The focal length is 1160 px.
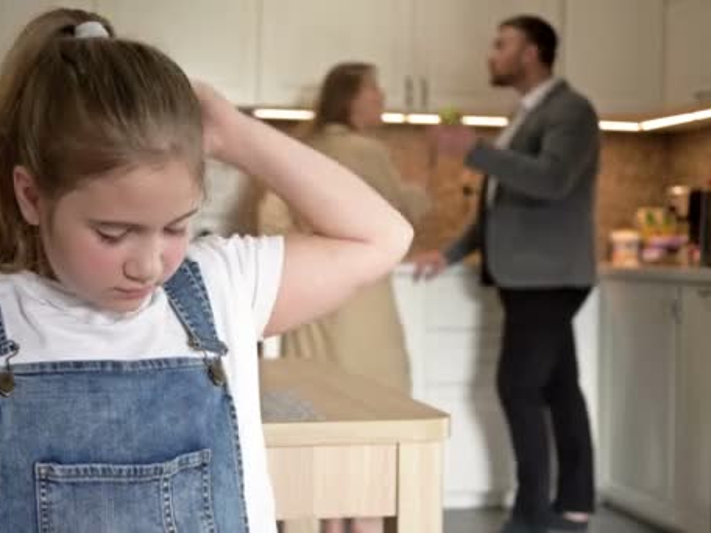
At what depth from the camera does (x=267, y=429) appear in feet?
3.80

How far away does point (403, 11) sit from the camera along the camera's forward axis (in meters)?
3.86

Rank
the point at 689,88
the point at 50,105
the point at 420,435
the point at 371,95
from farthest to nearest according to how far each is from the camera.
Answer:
the point at 689,88 > the point at 371,95 > the point at 420,435 > the point at 50,105

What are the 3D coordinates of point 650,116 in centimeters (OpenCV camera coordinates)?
(104, -53, 412)

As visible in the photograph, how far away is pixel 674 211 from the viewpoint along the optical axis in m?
4.08

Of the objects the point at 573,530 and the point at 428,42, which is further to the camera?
the point at 428,42

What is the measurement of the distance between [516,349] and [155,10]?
162 cm

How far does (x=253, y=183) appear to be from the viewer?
361 centimetres

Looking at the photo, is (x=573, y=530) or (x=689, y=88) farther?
(x=689, y=88)

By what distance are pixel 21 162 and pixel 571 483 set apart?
256cm

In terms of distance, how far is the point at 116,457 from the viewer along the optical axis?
35.8 inches

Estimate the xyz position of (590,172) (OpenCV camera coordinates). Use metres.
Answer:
(0.64, -0.26, 3.20)

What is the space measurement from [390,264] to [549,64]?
226 centimetres

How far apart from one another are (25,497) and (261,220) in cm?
228

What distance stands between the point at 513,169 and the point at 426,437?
195 cm

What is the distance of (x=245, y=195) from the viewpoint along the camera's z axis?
12.6 ft

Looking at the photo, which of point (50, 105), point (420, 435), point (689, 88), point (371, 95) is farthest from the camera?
point (689, 88)

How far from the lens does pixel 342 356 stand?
3.07m

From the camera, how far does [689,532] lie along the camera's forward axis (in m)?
3.23

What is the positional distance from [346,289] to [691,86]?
2981 millimetres

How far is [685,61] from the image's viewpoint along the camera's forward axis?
3.86m

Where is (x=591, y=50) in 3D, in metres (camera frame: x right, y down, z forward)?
(0.81, -0.74, 4.00)

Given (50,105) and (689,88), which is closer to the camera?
(50,105)
